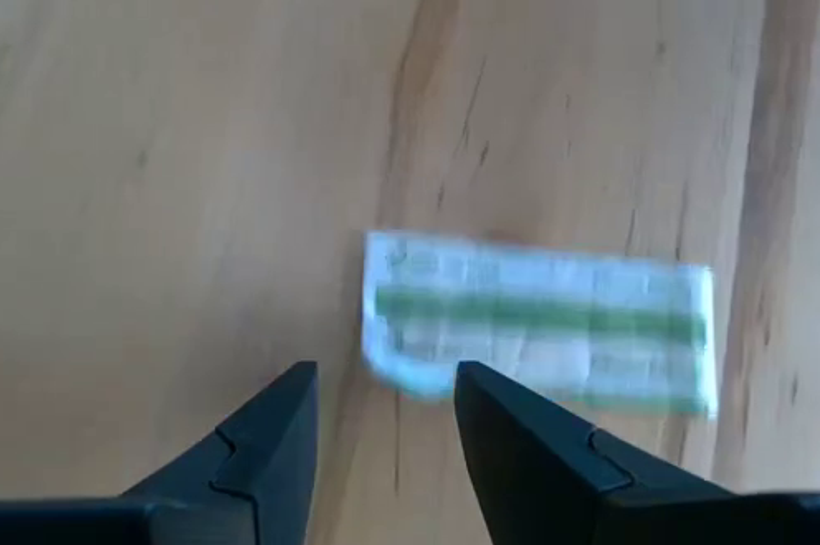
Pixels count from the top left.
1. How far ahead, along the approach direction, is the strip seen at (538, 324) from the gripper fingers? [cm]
1.9 cm
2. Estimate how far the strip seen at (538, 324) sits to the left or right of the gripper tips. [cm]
right: 3.5 cm
